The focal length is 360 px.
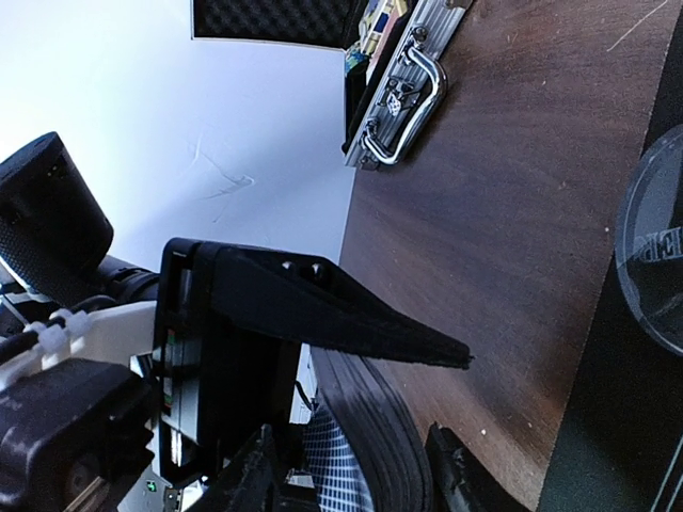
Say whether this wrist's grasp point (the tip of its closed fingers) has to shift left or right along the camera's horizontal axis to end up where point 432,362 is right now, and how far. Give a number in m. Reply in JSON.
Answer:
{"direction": "right", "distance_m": 0.024}

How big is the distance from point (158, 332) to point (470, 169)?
6.76 inches

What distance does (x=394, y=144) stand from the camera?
282 mm

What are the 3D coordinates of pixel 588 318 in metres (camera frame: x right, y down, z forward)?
(0.083, 0.022, 0.104)

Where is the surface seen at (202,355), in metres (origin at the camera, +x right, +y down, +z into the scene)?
(-0.046, 0.033, 0.106)

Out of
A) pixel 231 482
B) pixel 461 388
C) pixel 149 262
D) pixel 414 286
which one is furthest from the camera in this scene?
pixel 149 262

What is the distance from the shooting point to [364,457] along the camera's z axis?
0.08 meters

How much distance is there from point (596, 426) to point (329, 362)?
9.0cm

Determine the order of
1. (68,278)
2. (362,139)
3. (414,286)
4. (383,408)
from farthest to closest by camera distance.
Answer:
(362,139)
(414,286)
(68,278)
(383,408)

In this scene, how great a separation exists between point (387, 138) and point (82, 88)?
0.44 metres

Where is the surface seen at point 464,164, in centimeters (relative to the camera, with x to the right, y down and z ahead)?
(6.7, -5.1, 19.6)

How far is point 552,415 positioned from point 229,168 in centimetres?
46.7

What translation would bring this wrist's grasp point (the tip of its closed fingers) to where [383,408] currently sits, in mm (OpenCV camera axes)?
(8, -15, -6)

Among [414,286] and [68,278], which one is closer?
[68,278]

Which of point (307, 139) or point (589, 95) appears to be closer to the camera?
point (589, 95)

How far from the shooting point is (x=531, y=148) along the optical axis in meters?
0.14

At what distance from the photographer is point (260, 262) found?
0.10 metres

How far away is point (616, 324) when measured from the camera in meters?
0.09

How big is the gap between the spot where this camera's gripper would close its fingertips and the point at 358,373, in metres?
0.02

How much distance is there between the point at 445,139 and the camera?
8.71 inches

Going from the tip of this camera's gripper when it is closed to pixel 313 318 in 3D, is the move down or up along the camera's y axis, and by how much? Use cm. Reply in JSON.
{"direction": "up", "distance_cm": 3.6}

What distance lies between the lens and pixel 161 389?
11.0 cm

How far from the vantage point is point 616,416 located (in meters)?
0.08

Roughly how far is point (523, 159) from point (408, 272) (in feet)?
0.43

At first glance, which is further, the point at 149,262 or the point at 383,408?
the point at 149,262

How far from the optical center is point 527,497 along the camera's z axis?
109 mm

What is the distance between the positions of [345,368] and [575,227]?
0.10 meters
